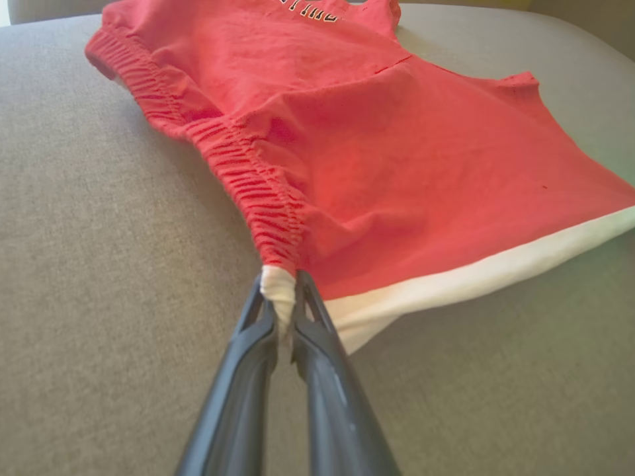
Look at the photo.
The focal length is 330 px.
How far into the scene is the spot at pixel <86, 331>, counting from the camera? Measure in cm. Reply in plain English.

From the viewpoint of this photo, the spot at pixel <86, 331> is 12.0 cm away.

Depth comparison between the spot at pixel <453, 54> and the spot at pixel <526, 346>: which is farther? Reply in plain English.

Checking the spot at pixel <453, 54> against the spot at pixel <526, 346>, the farther from the camera turns out to be the spot at pixel <453, 54>.

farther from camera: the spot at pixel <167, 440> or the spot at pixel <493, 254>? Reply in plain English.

Of the pair the spot at pixel <167, 440> and the spot at pixel <493, 254>, the one farther out is the spot at pixel <493, 254>.

